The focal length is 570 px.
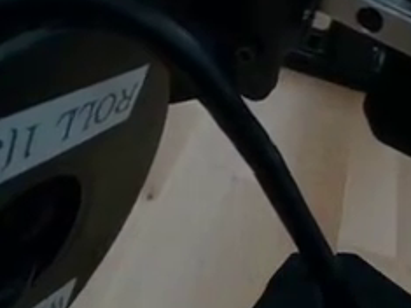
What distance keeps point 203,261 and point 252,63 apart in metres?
0.230

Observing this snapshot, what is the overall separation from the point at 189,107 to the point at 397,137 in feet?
1.144

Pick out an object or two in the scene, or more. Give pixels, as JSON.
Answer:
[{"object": "cord", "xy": [307, 231]}]

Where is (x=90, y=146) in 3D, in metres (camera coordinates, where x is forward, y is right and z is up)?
(0.081, -0.016, 0.001)

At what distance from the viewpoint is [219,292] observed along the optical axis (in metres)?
0.335

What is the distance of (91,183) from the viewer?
0.085 metres

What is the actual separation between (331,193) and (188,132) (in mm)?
122

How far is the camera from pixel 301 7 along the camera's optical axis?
131 millimetres

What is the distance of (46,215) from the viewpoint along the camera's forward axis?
7.9 centimetres

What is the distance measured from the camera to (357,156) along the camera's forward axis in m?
0.472

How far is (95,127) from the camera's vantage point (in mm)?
80

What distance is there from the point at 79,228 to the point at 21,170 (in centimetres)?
2.0

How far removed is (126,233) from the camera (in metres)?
0.360

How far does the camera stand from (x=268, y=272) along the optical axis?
35.4cm

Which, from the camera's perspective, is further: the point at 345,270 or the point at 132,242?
the point at 132,242

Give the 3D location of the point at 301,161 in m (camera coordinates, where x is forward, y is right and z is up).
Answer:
(0.451, 0.078, -0.007)

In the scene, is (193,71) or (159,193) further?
(159,193)
